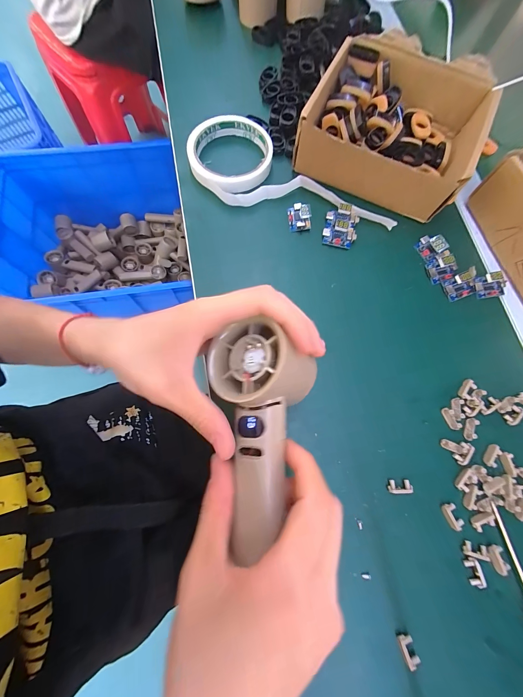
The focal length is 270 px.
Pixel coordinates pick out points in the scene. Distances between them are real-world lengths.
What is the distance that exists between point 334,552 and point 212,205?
315 millimetres

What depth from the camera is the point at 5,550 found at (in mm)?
210

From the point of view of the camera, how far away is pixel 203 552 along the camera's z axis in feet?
0.464

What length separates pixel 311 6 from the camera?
35.8 cm

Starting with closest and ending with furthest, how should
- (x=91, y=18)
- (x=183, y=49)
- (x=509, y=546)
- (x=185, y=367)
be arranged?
(x=185, y=367)
(x=509, y=546)
(x=183, y=49)
(x=91, y=18)

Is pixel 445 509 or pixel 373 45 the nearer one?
pixel 445 509

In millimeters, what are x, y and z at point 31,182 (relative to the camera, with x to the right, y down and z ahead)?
(-677, -489, 794)

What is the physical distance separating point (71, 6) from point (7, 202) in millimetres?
484

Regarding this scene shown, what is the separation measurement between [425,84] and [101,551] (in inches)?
24.22

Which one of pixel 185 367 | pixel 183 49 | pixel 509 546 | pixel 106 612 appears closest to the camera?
pixel 185 367

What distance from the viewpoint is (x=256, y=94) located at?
39.6cm

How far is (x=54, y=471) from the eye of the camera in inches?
11.76

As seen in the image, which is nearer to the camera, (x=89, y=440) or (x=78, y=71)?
(x=89, y=440)

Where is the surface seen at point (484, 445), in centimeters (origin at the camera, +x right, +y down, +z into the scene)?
(19.0, 8.3, 23.0)

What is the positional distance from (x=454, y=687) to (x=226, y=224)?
42.2 cm

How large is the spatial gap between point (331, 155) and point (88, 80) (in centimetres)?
85.5

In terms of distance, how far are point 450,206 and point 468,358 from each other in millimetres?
176

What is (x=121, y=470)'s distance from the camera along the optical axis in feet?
1.035

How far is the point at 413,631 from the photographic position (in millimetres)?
196

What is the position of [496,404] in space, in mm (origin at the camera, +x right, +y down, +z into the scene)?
(207, 49, 238)

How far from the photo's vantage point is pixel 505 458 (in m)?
0.227

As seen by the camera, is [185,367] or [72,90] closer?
[185,367]

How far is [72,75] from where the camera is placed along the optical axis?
2.308ft
